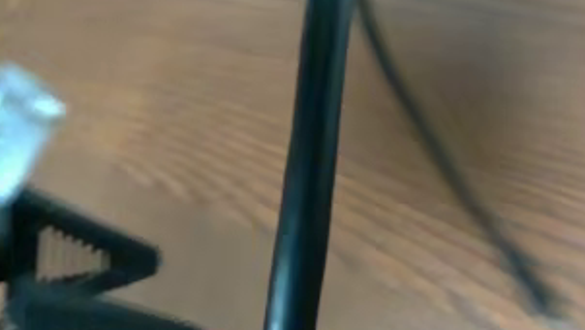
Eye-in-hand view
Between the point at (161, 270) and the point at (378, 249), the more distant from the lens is the point at (161, 270).
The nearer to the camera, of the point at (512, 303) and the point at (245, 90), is the point at (512, 303).
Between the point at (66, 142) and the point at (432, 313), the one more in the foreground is the point at (432, 313).
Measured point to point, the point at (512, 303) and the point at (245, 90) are 11 inches apart.
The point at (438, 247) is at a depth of 16 inches.
